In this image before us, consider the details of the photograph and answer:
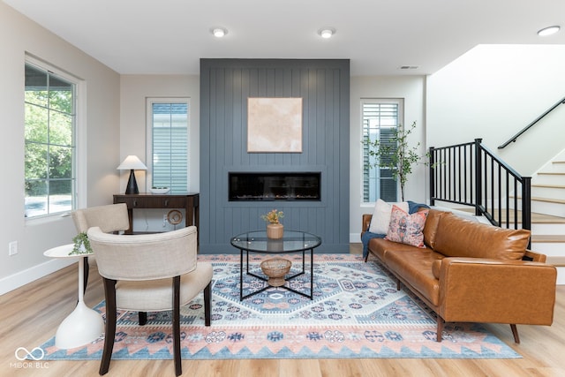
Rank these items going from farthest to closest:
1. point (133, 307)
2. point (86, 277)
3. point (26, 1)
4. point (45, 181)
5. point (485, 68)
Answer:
point (485, 68) → point (45, 181) → point (26, 1) → point (86, 277) → point (133, 307)

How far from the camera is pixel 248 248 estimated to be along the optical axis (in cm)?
256

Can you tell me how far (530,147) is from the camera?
4.64 meters

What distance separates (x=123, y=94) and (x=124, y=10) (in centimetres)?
226

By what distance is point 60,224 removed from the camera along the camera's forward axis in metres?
3.53

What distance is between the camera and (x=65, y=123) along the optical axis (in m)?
3.78

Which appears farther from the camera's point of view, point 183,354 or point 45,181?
point 45,181

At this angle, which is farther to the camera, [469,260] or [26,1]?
[26,1]

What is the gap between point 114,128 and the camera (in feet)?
15.4

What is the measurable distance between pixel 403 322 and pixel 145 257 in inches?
75.8

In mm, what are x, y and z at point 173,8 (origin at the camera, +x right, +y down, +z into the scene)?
(-1084, -1790, 2865)

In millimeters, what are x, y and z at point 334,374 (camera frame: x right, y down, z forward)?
(296, 1067, 1651)

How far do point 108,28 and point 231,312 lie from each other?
3.38m

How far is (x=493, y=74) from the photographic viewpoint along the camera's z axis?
15.4 ft

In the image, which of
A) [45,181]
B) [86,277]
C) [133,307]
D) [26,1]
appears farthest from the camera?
[45,181]

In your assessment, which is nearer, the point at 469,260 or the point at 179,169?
the point at 469,260

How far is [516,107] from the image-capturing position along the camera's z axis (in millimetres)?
4680

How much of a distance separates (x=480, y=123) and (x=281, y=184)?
346 centimetres

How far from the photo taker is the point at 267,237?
304 cm

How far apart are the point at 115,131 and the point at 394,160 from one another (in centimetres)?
457

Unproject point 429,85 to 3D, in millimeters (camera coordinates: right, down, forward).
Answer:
(2454, -1725, 4812)

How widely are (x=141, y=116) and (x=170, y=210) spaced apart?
1.68 meters

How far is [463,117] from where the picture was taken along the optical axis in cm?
478
